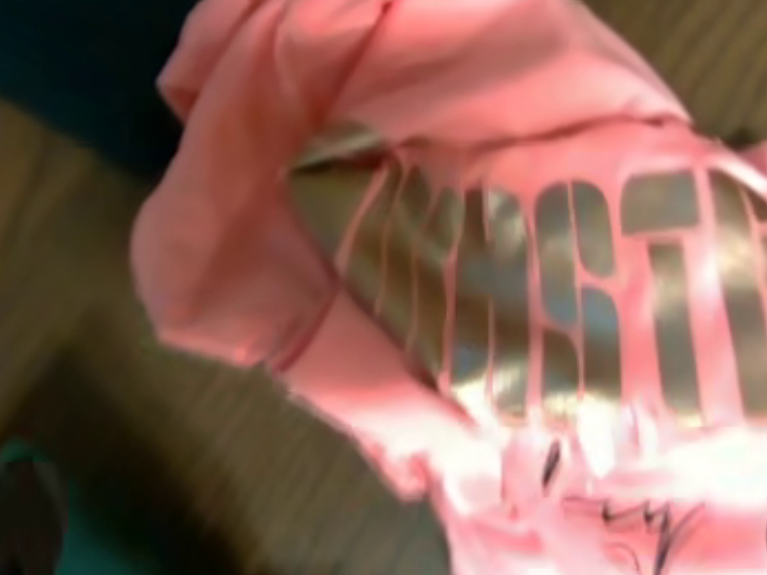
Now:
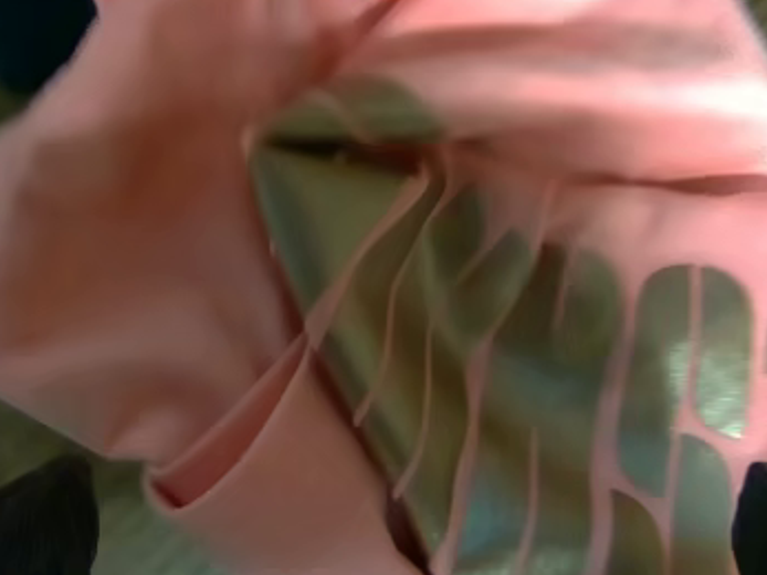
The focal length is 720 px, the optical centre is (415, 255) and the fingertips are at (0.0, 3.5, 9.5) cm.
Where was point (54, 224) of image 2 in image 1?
[186, 249]
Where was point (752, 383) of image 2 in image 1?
[615, 244]
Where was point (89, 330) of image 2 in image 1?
[222, 301]
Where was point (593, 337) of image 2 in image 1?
[512, 238]
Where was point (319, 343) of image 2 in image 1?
[345, 277]
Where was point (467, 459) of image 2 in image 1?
[449, 323]
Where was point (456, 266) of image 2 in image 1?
[420, 216]
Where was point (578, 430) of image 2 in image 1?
[516, 292]
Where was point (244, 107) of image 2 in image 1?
[276, 156]
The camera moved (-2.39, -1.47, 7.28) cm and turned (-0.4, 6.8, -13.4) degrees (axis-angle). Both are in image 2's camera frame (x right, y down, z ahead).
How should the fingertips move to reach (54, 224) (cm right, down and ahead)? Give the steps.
Match in image 1: (186, 249)
Lens distortion: small
Without the rotation = (186, 249) rotated by (0.4, -6.8, 13.4) degrees = (97, 178)
Parallax in y = 178 - 224 = -46 px
Pixels from centre = 178 - 255 = -77 px
Depth = (focal length * move down - pixels from centre * move ahead) / parallax = (720 * (-1.47) - (-77) * 7.28) / (-46) = (-1058.4 - (-560.56)) / (-46) = -497.84 / (-46) = 10.8 cm
Right of the camera = (x - centre x) * depth / focal length = (54 - 415) * 10.8 / 720 = -5.4 cm
Down from the camera = (y - centre y) * depth / focal length = (224 - 255) * 10.8 / 720 = -0.5 cm
From the fingertips = (right, down, depth) - fingertips = (-5.4, -0.5, 10.8) - (0.0, 3.5, 9.5) = (-5.4, -4.0, 1.3) cm
If I closed now, would that point be between the fingertips? no
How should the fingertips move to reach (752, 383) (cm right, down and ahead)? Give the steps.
Match in image 1: (615, 244)
Lens distortion: small
Without the rotation = (615, 244) rotated by (0.4, -6.8, 13.4) degrees = (524, 275)
Parallax in x = 524 - 752 = -228 px
Pixels from centre = 524 - 415 = 109 px
Depth = (focal length * move right - pixels from centre * move ahead) / parallax = (720 * (-2.39) - 109 * 7.28) / (-228) = (-1720.8 - 793.52) / (-228) = -2514.32 / (-228) = 11.0 cm
Right of the camera = (x - centre x) * depth / focal length = (752 - 415) * 11.0 / 720 = 5.1 cm
Down from the camera = (y - centre y) * depth / focal length = (383 - 255) * 11.0 / 720 = 2.0 cm
From the fingertips = (right, down, depth) - fingertips = (5.1, 2.0, 11.0) - (0.0, 3.5, 9.5) = (5.1, -1.5, 1.5) cm
If I closed now, would that point be between the fingertips? no
